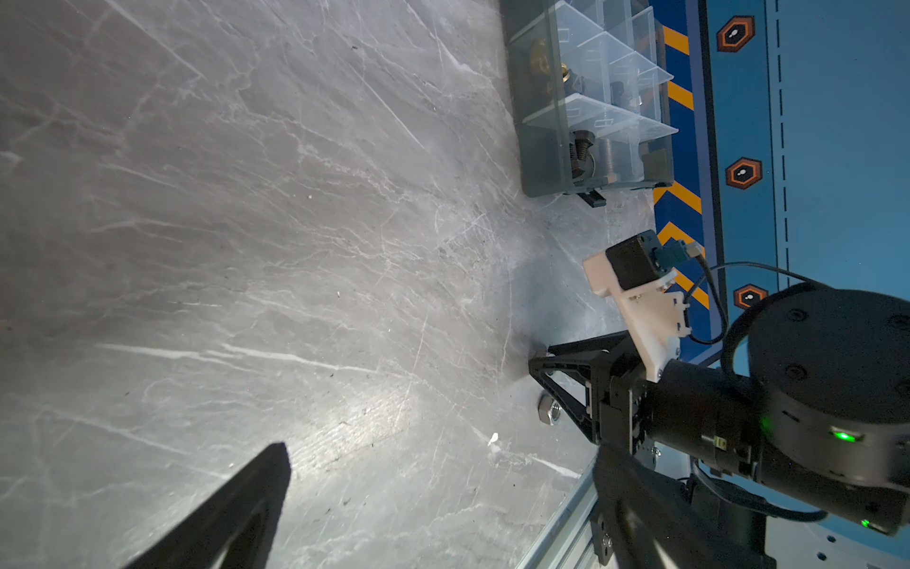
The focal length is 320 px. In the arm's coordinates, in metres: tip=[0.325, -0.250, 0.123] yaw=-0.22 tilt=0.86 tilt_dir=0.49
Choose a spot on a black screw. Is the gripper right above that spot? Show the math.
Black screw: pixel (797, 374)
Where the gripper would land: (319, 386)
Gap right in the picture ≈ 0.152 m
Gap up in the picture ≈ 0.013 m
Picture right, in the arm's axes = (cos(yaw), sin(yaw)) = (cos(-0.22), sin(-0.22)) = (0.976, -0.218)
Picture up, in the arm's axes = (-sin(yaw), cos(yaw)) = (0.218, 0.976)
Move = gap right × picture right + gap up × picture up = 0.152 × (0.976, -0.218) + 0.013 × (0.218, 0.976) = (0.151, -0.020) m
Target = tip + move = (0.325, -0.250) + (0.151, -0.020) = (0.476, -0.270) m
Distance to move = √(0.151² + (-0.020)²) = 0.152 m
Lined up (within 0.02 m)? 0.152 ≥ 0.02, so no
